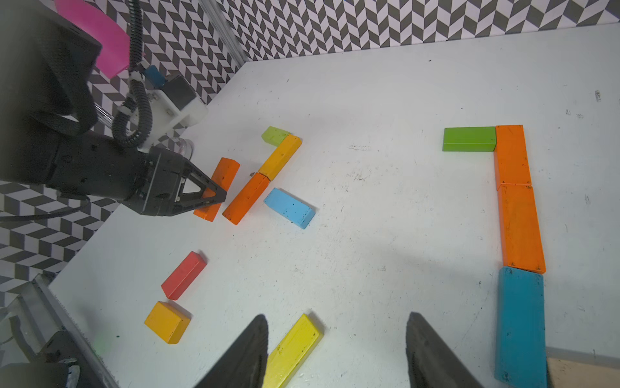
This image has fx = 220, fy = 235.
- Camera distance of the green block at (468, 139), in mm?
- 281 mm or so.
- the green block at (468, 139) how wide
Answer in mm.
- Around 32 mm, I'd say.
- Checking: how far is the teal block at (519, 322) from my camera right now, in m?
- Roughly 0.178 m.
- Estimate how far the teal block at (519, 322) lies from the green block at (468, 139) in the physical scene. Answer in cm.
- approx 19.9 cm
